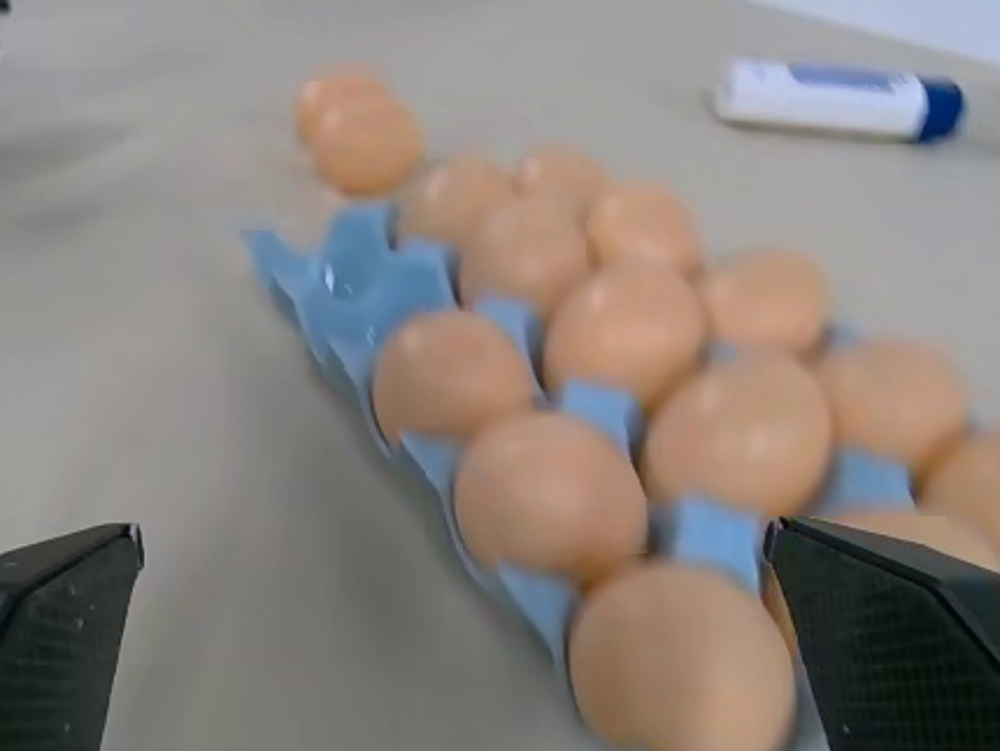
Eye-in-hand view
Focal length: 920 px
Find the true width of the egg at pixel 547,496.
roughly 4.2 cm

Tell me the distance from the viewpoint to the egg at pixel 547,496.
roughly 20.1 cm

